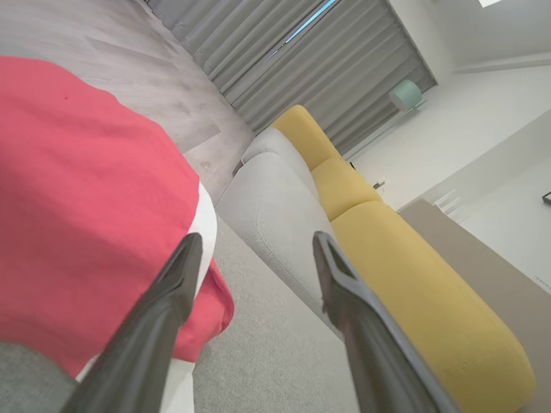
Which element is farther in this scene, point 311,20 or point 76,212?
point 311,20

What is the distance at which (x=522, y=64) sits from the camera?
234.2 cm

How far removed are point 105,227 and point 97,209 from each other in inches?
0.40

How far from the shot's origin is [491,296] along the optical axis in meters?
1.117

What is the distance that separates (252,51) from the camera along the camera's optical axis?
327.8 cm

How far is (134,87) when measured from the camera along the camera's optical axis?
1.400 metres

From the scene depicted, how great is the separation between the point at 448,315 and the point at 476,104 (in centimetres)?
225.8

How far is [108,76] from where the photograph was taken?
48.53 inches

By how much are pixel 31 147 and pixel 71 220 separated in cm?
3.6

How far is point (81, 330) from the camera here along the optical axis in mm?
130

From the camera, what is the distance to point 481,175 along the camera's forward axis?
1.870 meters

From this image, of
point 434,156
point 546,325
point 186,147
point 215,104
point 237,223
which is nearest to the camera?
point 237,223

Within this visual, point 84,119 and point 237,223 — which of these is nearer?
point 84,119

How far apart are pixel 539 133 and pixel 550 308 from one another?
134.3 centimetres

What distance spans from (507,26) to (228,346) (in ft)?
10.945

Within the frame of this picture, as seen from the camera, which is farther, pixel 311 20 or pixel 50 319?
pixel 311 20

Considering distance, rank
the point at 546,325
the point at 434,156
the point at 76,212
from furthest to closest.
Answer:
1. the point at 434,156
2. the point at 546,325
3. the point at 76,212

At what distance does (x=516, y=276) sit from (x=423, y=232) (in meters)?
0.567

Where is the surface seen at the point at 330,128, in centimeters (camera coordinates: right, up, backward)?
(67.2, 96.8, -357.6)

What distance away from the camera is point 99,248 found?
13.0cm

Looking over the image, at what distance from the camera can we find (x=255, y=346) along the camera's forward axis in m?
0.280

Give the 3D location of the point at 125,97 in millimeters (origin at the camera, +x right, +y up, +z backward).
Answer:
(-691, 505, -1257)

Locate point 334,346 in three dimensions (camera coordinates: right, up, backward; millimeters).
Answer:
(102, -243, -482)
